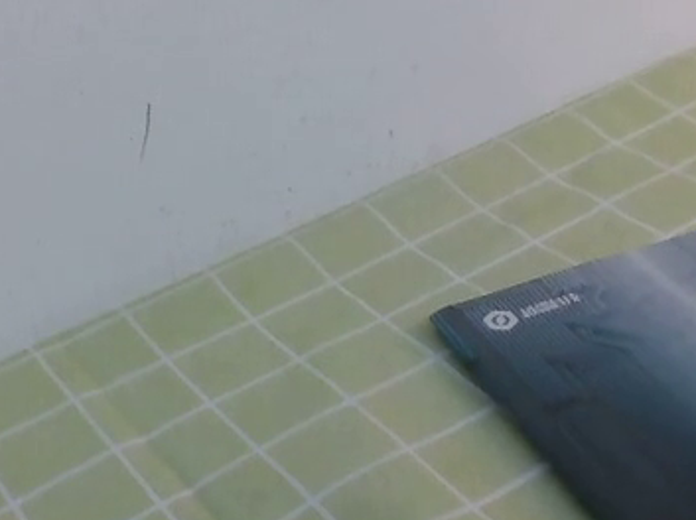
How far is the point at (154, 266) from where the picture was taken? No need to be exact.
0.65 meters
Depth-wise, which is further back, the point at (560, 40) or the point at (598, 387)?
The point at (560, 40)
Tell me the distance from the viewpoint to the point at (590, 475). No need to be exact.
0.51 meters
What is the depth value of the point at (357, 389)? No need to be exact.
0.57 meters
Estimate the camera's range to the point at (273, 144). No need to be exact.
0.67 meters
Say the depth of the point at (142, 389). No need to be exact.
0.58 meters
